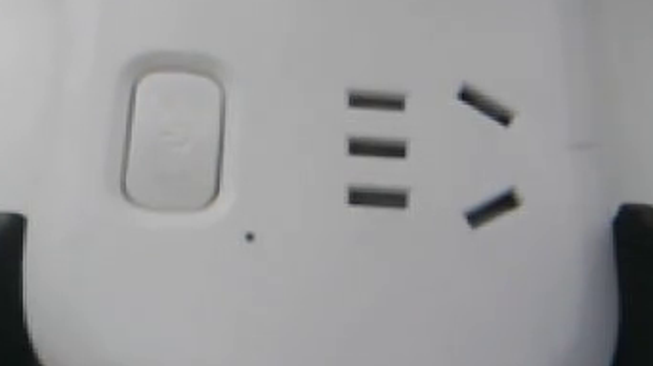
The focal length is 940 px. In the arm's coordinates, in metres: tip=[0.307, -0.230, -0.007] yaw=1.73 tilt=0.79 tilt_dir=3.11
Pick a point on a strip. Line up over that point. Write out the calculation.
Strip: at (314, 302)
Going straight down, the gripper lands at: (323, 316)
Error right in the image ≈ -0.005 m
Error up in the image ≈ -0.001 m
Image right, in the arm's axes = (cos(yaw), sin(yaw)) = (cos(1.73), sin(1.73)) = (-0.159, 0.987)
Image up, in the arm's axes = (-sin(yaw), cos(yaw)) = (-0.987, -0.159)
Move = error right × image right + error up × image up = -0.005 × (-0.159, 0.987) + (-0.001) × (-0.987, -0.159) = (0.002, -0.005) m
Goal = tip + move = (0.307, -0.230) + (0.002, -0.005) = (0.309, -0.235) m
Length of the move = √(0.002² + (-0.005)²) = 0.005 m
Already lined up (within 0.02 m)? 0.005 < 0.02, so yes
